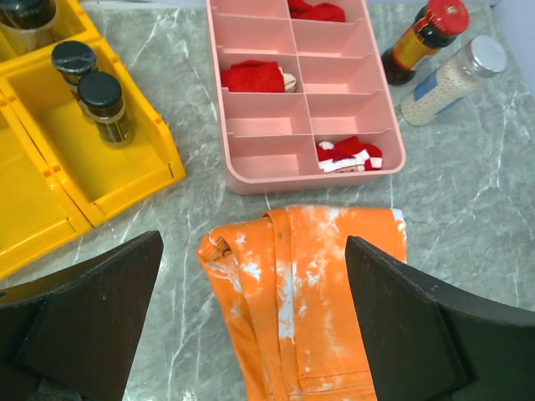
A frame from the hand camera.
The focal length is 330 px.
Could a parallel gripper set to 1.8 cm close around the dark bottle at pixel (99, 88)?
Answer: No.
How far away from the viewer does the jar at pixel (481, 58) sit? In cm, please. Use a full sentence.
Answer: The jar at pixel (481, 58) appears at a camera distance of 41.5 cm.
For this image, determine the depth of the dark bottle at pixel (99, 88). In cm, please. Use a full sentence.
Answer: From the viewpoint of this photo, the dark bottle at pixel (99, 88) is 32.6 cm away.
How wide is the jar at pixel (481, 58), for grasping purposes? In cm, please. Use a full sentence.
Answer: Width-wise, the jar at pixel (481, 58) comes in at 5.5 cm.
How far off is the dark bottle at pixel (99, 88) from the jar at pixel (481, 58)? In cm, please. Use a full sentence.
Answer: As the crow flies, the jar at pixel (481, 58) to the dark bottle at pixel (99, 88) is 45.9 cm.
